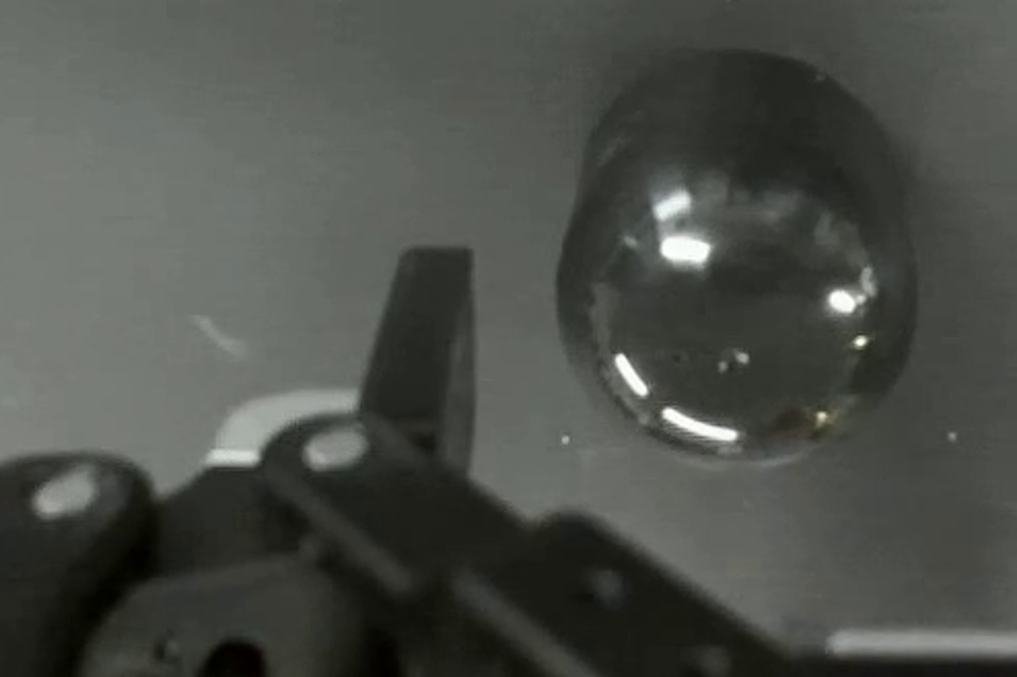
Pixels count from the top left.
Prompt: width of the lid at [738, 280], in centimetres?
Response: 4.8 cm

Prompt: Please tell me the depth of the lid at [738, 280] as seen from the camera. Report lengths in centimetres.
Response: 20.1 cm

